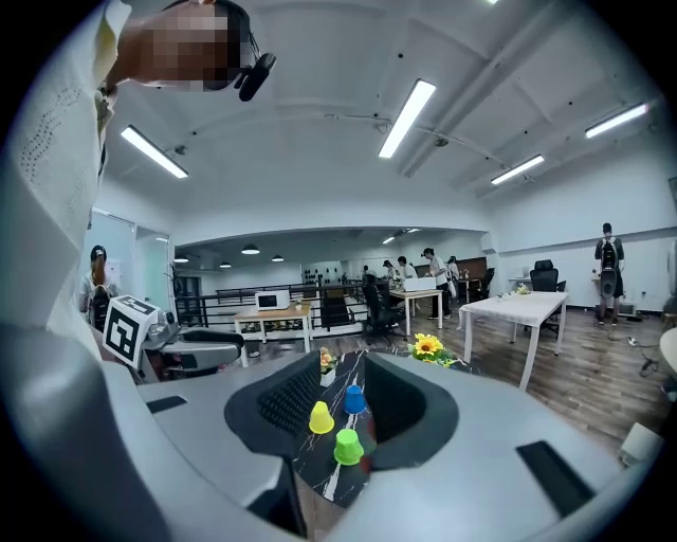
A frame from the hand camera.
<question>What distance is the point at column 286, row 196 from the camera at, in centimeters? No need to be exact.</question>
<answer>294cm</answer>
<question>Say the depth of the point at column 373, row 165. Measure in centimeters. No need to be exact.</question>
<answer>320cm</answer>
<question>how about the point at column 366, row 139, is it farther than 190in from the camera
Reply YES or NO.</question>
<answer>NO</answer>
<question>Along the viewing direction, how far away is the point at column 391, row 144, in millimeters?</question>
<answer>1763mm</answer>
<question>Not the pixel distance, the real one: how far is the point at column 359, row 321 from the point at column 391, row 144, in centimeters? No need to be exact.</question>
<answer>324cm</answer>
